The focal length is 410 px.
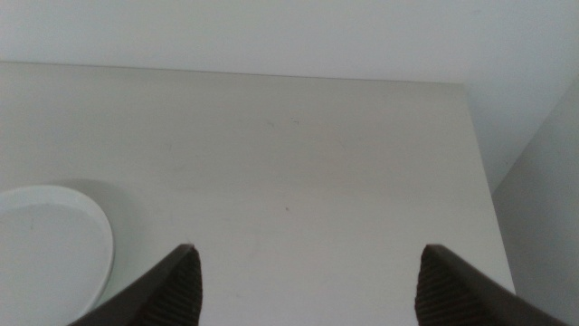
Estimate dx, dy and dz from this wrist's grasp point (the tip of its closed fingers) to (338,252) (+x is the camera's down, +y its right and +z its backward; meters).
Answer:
(0.061, 0.044, -0.304)

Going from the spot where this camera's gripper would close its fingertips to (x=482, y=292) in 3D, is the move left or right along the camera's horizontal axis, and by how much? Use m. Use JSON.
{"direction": "right", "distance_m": 0.034}

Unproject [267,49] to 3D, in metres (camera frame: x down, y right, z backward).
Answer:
(-0.154, -0.031, -0.558)

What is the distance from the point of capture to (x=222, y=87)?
580 mm

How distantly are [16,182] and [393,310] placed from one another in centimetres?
44.1

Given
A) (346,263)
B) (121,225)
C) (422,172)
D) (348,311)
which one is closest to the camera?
(348,311)

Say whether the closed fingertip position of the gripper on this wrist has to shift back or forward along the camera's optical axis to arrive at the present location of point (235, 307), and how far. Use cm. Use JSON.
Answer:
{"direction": "forward", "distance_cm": 27.0}

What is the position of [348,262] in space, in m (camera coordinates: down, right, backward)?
(0.101, 0.060, -0.416)

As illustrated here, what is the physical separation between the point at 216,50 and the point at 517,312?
539 millimetres

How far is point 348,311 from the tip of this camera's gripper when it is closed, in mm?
293

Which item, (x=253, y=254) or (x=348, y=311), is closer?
(x=348, y=311)

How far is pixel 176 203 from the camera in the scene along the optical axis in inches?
18.14

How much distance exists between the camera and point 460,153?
0.51m

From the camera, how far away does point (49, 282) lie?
0.40 metres

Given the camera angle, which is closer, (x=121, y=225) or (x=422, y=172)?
(x=121, y=225)

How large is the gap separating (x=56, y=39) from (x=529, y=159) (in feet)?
2.41

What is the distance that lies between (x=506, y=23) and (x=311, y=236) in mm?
355

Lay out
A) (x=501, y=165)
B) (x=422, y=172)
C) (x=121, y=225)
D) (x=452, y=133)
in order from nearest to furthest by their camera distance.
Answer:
1. (x=121, y=225)
2. (x=422, y=172)
3. (x=452, y=133)
4. (x=501, y=165)

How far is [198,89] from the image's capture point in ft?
1.89

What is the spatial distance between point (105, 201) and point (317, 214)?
0.24 m

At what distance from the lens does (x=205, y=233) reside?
43.8cm

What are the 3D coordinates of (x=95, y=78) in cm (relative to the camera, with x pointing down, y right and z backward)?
(-12.0, -27.8, -58.8)

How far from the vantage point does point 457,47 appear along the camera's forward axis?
536 millimetres

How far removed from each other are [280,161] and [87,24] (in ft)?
1.05

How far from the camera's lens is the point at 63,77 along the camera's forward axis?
58.9 cm

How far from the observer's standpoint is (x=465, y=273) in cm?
9.6

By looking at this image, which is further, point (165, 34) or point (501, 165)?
point (501, 165)
